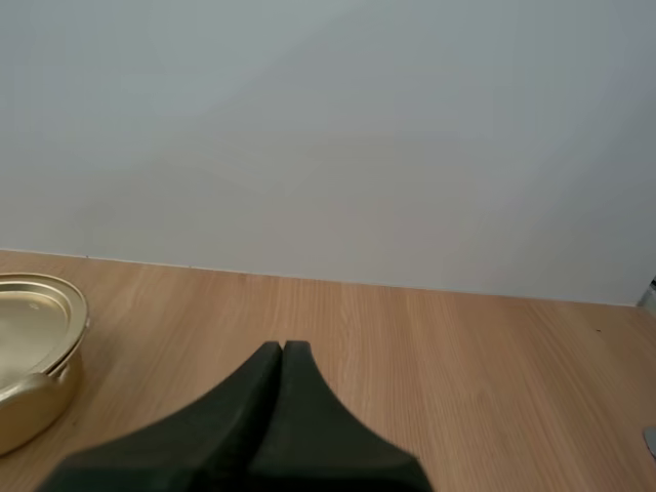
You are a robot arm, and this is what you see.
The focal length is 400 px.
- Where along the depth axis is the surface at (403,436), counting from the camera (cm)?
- Approx. 34.6 centimetres.
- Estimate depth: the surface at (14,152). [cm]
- Approx. 44.7 centimetres.
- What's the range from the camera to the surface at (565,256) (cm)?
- Approx. 50.0 centimetres.
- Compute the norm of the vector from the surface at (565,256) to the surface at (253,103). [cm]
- Approx. 41.9 centimetres.
